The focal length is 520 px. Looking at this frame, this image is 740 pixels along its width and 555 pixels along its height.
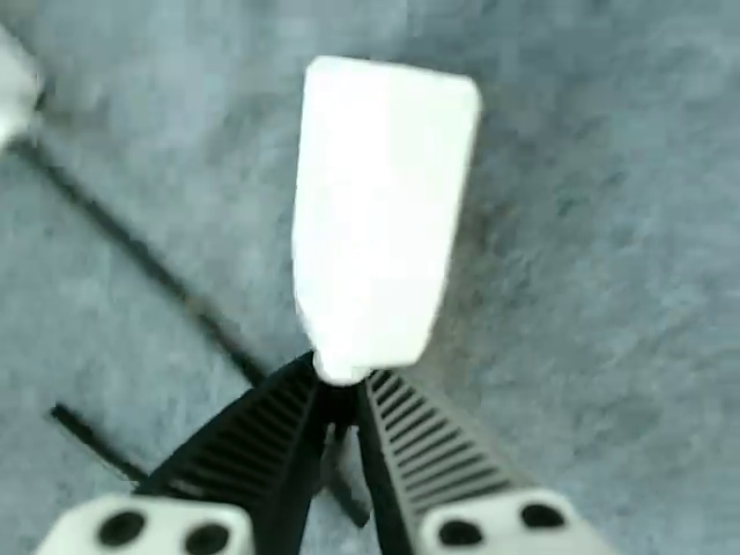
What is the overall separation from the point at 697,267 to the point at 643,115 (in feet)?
0.130

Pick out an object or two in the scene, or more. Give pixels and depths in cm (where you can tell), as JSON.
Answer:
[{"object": "grey carpet", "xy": [601, 230], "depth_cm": 12.4}, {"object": "white plug", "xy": [386, 209]}]

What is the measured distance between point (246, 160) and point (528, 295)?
0.248ft

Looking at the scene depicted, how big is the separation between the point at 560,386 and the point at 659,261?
0.132ft

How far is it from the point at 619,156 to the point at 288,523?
0.102m

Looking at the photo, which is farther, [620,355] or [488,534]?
[620,355]

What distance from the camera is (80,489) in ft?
0.540

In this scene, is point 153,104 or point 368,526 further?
point 368,526

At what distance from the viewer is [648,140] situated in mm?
115

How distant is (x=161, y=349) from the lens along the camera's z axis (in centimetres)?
14.0

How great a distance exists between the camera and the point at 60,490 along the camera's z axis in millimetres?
166

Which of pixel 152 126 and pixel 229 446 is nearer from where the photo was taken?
pixel 229 446

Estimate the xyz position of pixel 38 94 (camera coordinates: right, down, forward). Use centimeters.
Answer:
(-7.3, -4.0, 12.0)

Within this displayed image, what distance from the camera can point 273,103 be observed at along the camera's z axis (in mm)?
116

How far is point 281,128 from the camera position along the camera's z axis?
0.119 meters

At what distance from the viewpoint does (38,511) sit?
0.561ft

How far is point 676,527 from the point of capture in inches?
6.09

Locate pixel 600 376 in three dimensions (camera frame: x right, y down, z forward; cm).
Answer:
(6.3, 2.7, 13.7)
